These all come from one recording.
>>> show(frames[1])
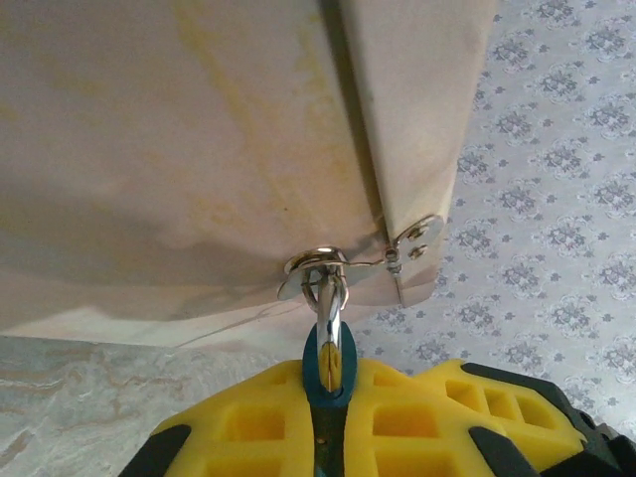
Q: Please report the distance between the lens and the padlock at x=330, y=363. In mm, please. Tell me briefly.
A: 76 mm, roughly.
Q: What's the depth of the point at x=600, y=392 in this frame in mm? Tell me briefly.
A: Somewhere near 526 mm.
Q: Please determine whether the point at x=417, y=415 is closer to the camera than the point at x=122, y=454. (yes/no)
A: yes
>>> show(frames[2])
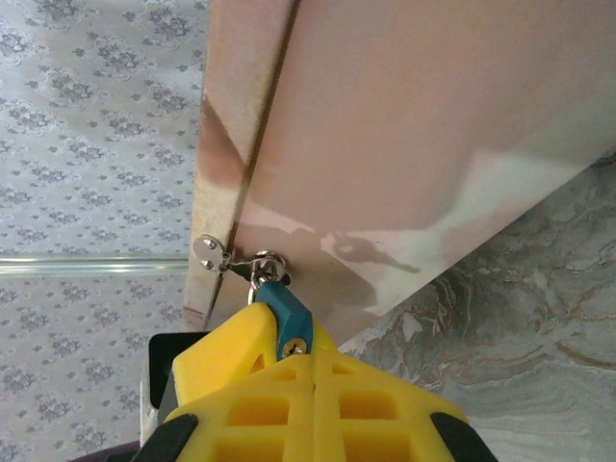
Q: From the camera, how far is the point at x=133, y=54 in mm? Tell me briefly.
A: Depth: 473 mm.
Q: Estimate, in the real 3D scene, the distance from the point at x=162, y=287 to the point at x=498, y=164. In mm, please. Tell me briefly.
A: Roughly 846 mm in a straight line.
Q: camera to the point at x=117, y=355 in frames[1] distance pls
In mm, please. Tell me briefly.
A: It's roughly 184 mm from the lens.
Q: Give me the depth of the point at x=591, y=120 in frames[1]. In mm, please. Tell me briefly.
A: Somewhere near 636 mm.
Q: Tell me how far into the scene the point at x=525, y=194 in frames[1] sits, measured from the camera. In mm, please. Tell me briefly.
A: About 589 mm from the camera.
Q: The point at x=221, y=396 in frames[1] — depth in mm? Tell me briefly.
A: Roughly 74 mm from the viewpoint.
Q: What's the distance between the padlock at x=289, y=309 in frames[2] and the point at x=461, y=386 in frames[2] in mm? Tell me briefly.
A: Around 151 mm, point to point.
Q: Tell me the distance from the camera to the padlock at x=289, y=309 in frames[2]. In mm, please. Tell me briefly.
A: I'd estimate 103 mm.
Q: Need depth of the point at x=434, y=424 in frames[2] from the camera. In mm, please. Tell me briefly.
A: 60 mm, roughly.
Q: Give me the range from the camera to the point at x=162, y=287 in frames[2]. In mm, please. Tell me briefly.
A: Maybe 839 mm.
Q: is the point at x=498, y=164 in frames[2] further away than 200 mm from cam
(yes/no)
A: no
